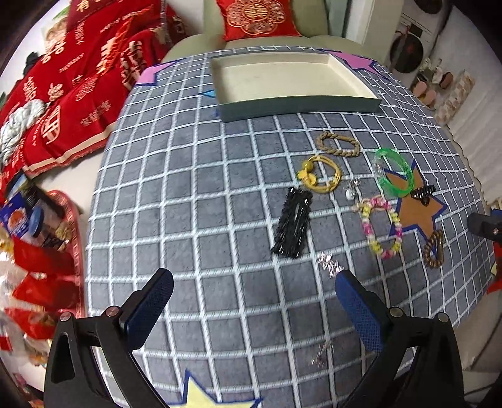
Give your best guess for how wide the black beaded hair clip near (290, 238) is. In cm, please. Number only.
3.1
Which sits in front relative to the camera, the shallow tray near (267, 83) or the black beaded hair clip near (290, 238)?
black beaded hair clip
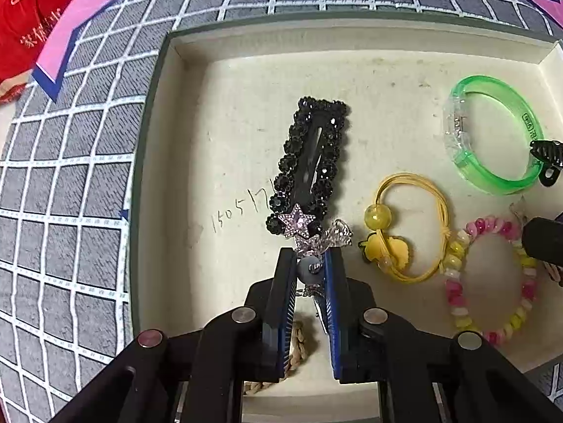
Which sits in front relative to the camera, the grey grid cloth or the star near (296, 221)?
star
